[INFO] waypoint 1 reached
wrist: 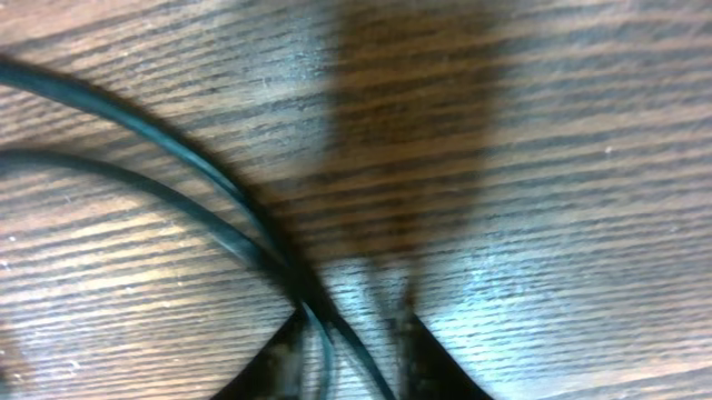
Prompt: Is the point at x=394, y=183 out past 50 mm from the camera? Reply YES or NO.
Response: YES.

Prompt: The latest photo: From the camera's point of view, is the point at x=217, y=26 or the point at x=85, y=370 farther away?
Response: The point at x=85, y=370.

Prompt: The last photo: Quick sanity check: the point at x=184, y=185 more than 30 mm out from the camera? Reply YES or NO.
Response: YES.

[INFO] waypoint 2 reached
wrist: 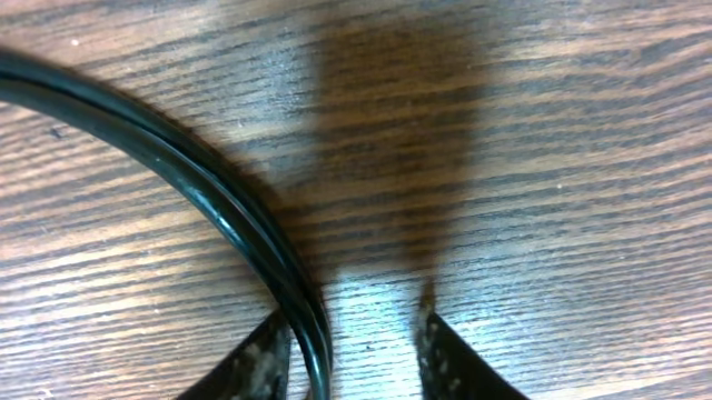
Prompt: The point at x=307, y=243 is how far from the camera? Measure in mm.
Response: 85 mm.

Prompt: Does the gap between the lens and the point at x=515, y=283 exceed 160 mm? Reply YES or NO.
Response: NO.

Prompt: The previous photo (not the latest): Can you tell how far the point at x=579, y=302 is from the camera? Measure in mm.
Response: 89 mm.

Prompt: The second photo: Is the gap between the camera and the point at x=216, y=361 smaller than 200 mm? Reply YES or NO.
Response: YES.

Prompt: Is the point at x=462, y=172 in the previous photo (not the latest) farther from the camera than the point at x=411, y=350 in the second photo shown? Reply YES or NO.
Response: NO.

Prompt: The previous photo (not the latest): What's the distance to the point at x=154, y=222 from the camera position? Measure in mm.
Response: 86 mm.

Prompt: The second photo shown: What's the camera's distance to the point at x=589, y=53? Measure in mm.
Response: 68 mm.

